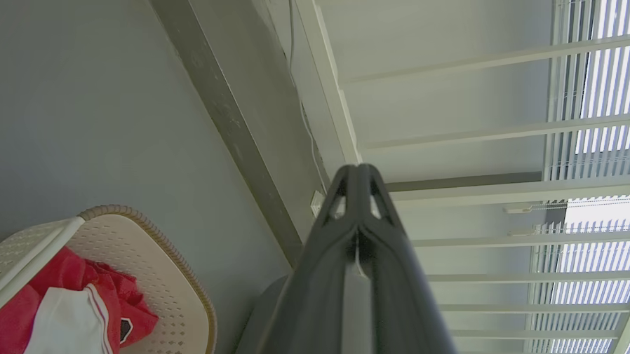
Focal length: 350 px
Q1. Tell me how far it is between the surface at (558,116) and the surface at (283,35).
A1. About 74.0 centimeters apart.

Q2. Tell me how far it is between the surface at (76,236) and the surface at (244,312).
A2. About 45.9 centimeters apart.

Q3. Tell me how far it is between the surface at (165,228) and the surface at (589,254).
A3. About 119.0 centimeters apart.

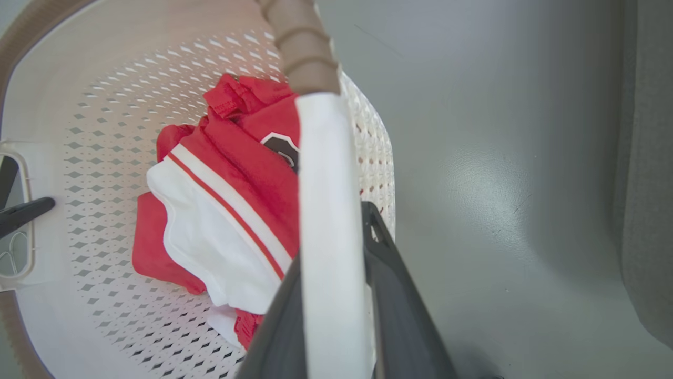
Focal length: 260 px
Q4. Tell me how far it is between the surface at (100,210) and the surface at (230,326).
A4. About 15.1 centimeters apart.

Q5. Tell me how far it is between the surface at (530,209) and the surface at (231,81).
A5. About 21.8 centimeters apart.

Q6. Tell me how far it is between the surface at (484,272) and the surface at (90,137).
A6. About 32.2 centimeters apart.

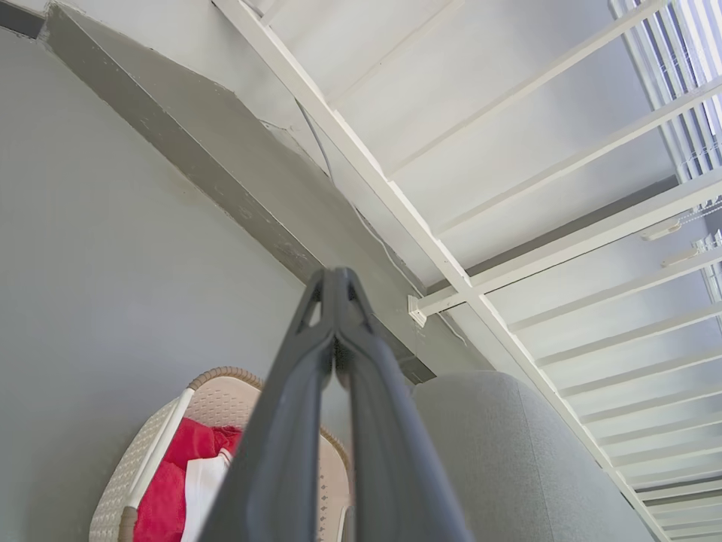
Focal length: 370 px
Q7. Tell me how far it is between the surface at (323,53) and the surface at (241,240).
A7. About 45.6 centimeters apart.

Q8. Tell me how far it is between the surface at (219,95) and the surface at (201,367).
A8. About 56.3 centimeters apart.

Q9. Tell me how far it is between the surface at (198,467) and the surface at (666,30).
A9. About 101.6 centimeters apart.

